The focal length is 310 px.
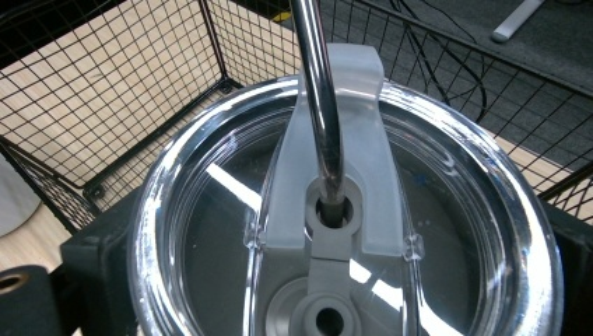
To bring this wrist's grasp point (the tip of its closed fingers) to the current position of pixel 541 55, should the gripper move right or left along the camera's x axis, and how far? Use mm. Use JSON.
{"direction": "right", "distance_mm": 1042}

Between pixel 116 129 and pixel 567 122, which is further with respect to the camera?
pixel 567 122

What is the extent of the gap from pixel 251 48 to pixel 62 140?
0.250 m

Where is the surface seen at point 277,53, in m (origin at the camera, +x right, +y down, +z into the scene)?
(-0.024, -0.150, 0.401)

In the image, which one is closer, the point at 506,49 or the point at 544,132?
the point at 544,132

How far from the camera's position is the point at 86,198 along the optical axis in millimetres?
296

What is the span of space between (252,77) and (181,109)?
9.5cm

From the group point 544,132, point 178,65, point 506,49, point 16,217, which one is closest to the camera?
point 16,217

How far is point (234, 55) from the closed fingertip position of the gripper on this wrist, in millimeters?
339

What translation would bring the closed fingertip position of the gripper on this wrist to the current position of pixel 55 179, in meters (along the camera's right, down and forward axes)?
(-0.224, 0.004, 0.157)

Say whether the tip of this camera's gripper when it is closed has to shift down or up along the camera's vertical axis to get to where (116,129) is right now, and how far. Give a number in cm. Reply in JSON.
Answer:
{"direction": "up", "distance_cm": 5.0}

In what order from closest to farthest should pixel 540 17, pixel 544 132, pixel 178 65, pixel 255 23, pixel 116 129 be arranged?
pixel 116 129, pixel 178 65, pixel 255 23, pixel 544 132, pixel 540 17

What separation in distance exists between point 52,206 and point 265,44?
31.6 centimetres

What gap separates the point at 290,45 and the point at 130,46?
220 millimetres

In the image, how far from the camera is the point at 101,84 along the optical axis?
0.381 meters

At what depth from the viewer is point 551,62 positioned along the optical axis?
1266 mm

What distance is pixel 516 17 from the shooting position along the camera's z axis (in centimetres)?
136.1

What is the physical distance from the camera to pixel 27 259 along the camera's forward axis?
0.271 meters

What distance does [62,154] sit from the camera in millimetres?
328

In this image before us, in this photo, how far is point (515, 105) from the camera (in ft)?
3.732

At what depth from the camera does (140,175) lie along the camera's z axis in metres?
0.311

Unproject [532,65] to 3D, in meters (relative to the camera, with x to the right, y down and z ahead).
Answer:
(0.988, -0.429, 1.261)

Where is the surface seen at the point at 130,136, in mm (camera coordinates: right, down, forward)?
(-184, -35, 338)

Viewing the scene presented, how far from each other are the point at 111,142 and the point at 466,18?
1.623 m

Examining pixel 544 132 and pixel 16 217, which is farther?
pixel 544 132

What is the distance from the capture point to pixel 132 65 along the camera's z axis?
0.397 m

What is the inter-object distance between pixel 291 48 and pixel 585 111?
1313mm
